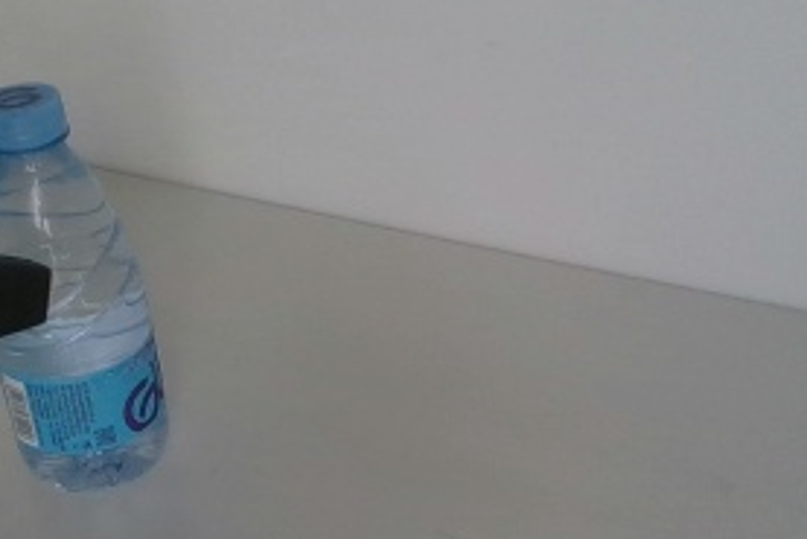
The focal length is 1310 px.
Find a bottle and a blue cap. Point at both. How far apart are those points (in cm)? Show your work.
Bottle: at (80, 365), depth ~ 50.8 cm
Blue cap: at (21, 109), depth ~ 47.2 cm
Difference in the image plane ~ 9.3 cm
Depth difference = 50.8 - 47.2 = 3.6 cm
Total distance = sqrt(difference in the image plane**2 + depth difference**2) = sqrt(9.3**2 + 3.6**2) = 10.0 cm
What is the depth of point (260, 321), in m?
0.65
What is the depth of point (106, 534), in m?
0.53
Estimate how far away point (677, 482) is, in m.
0.52
